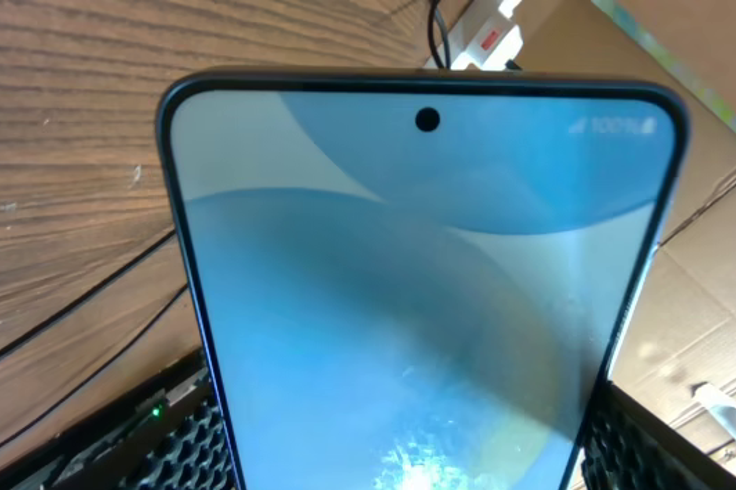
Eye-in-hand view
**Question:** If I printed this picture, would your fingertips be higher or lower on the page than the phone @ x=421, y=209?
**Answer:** lower

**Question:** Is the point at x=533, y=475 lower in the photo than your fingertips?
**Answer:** yes

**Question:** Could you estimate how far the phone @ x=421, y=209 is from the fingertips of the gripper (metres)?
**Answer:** 0.049 m

